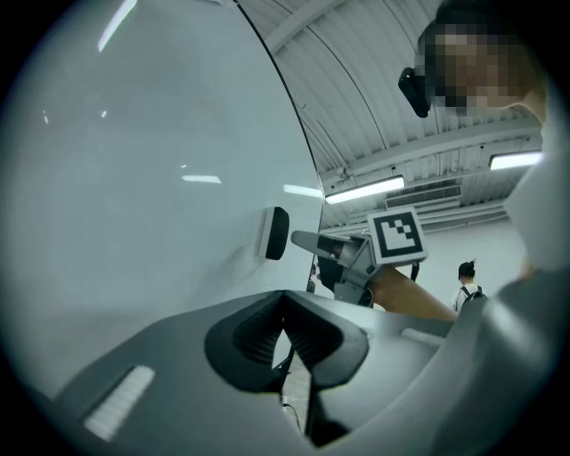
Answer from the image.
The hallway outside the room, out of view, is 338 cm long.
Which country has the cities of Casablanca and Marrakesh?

Morocco

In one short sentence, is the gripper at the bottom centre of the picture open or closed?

The gripper is closed, with its fingertips together.

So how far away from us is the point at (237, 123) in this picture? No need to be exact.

18 cm

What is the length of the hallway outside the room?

338 cm

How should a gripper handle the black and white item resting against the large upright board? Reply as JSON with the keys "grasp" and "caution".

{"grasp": "Close the jaws gently around its opposite sides", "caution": "Pull it straight away from the board without scraping the surface"}

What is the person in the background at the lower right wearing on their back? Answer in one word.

Backpack

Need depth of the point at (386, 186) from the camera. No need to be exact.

128 cm

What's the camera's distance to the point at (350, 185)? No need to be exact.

178 cm

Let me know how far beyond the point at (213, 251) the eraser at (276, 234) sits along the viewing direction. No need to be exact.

10 cm

